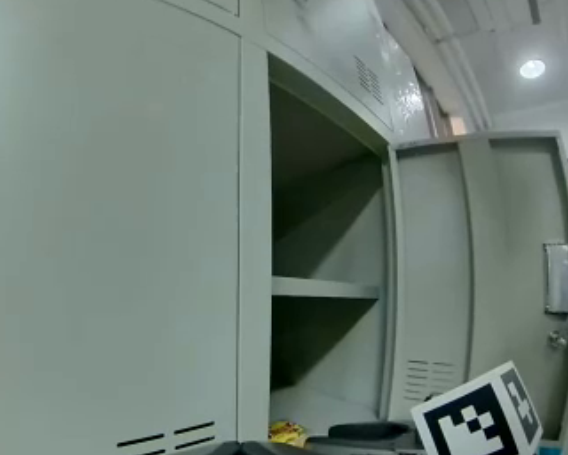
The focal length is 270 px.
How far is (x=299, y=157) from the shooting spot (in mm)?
480

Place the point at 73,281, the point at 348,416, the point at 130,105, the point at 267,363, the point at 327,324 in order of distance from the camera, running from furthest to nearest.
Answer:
the point at 327,324
the point at 348,416
the point at 267,363
the point at 130,105
the point at 73,281

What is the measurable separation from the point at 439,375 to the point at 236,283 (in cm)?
32.3

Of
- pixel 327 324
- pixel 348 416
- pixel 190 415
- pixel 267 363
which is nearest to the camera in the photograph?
pixel 190 415

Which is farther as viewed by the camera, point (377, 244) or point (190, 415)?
point (377, 244)

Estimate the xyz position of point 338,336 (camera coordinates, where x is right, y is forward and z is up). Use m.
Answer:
(0.104, 0.460, -0.192)

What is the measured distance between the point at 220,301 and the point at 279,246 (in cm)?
45.7

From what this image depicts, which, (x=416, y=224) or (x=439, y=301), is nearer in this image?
(x=439, y=301)

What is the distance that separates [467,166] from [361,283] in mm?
240

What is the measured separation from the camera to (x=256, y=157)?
21.0 cm

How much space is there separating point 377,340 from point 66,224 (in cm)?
42.9

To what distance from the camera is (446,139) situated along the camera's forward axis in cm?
37.7

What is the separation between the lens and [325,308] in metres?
0.50

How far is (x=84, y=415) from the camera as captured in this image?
0.288 ft

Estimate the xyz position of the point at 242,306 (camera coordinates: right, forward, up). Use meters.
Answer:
(-0.027, 0.173, -0.052)

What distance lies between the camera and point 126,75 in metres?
0.15

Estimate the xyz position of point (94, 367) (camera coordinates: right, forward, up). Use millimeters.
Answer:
(-95, 100, -65)

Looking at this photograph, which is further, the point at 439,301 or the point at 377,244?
the point at 377,244

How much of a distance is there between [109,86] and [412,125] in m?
0.74

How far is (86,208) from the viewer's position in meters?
0.12

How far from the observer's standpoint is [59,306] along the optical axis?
97 mm

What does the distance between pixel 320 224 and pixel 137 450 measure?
1.600ft

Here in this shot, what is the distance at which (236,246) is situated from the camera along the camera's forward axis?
0.590 ft
